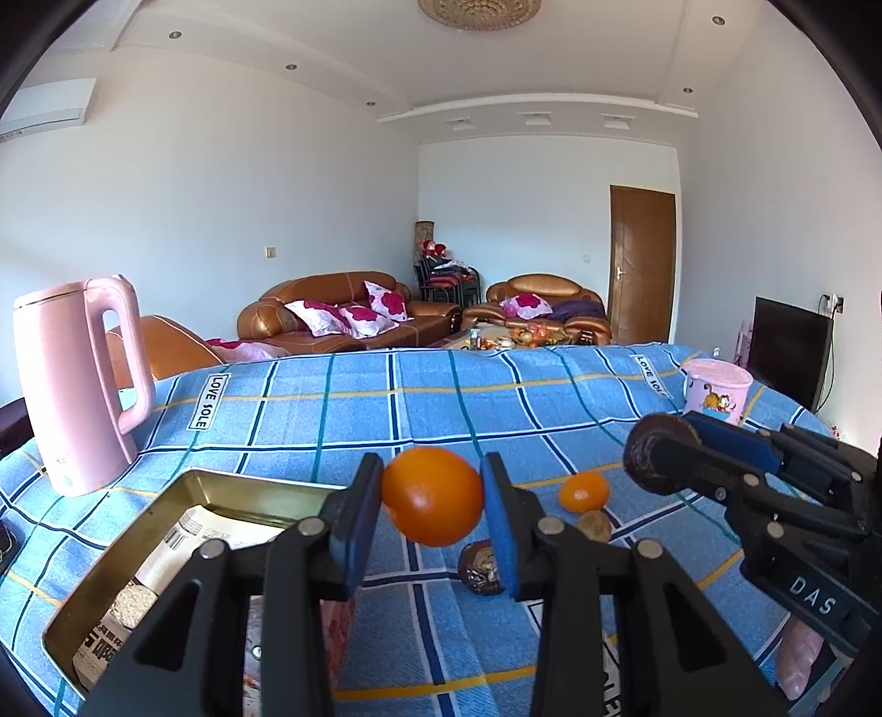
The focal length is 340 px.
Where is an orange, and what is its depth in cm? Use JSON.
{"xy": [433, 495], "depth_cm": 10.5}
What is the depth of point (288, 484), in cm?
20.2
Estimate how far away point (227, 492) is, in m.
0.21
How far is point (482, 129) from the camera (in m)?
3.43
